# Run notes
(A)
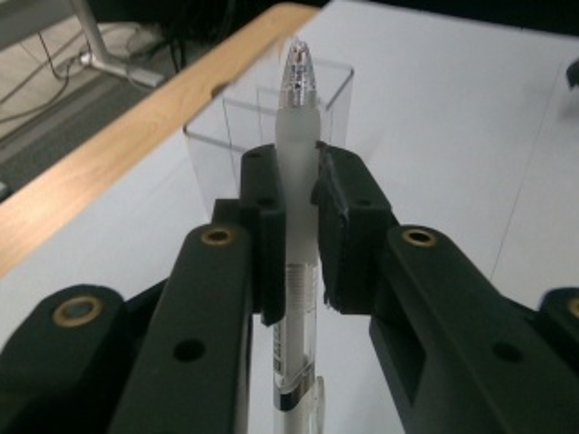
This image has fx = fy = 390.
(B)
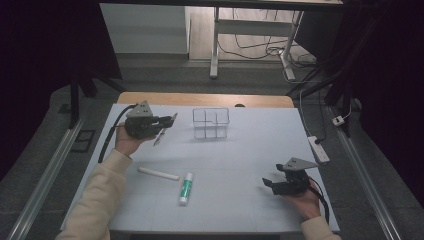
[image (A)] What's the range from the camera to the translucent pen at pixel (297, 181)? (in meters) Somewhere near 0.101 metres.
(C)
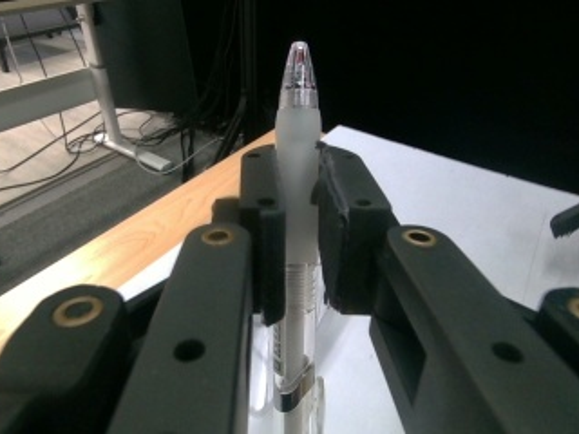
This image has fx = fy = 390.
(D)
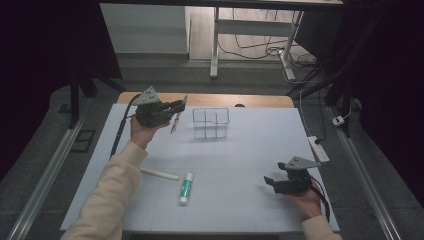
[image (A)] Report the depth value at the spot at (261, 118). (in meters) About 0.245 metres from the camera.
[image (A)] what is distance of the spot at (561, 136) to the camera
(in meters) Roughly 0.366 metres.
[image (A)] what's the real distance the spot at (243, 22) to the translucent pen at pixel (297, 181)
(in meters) 1.590 metres
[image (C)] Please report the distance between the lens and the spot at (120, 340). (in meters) Estimated at 0.062 metres.
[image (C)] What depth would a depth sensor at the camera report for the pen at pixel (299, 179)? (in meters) The depth is 0.103 metres.
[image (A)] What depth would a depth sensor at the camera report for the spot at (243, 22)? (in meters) The camera is 1.498 metres from the spot at (243, 22).
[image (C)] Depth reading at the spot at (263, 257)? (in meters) Estimated at 0.084 metres.
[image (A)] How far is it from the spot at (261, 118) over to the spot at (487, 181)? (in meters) That's roughly 0.201 metres.
